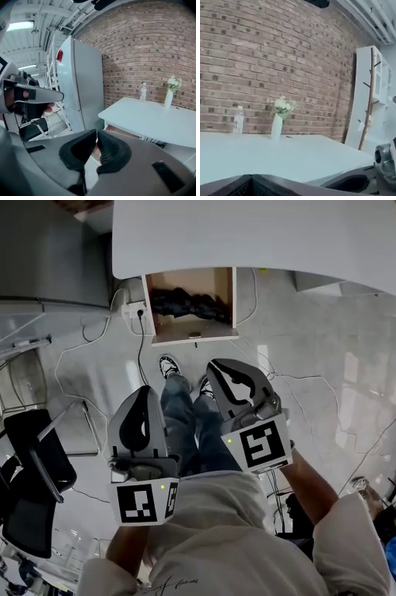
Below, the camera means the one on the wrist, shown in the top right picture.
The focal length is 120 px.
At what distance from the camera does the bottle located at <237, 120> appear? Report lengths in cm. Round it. Around 70 cm.
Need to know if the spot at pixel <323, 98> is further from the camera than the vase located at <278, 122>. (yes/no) Yes.
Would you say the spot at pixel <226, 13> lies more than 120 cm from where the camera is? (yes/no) No.
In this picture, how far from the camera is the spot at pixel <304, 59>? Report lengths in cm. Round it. Around 119 cm.
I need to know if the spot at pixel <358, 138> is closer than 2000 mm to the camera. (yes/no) Yes.
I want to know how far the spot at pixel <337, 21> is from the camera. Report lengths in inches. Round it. Around 62 in.
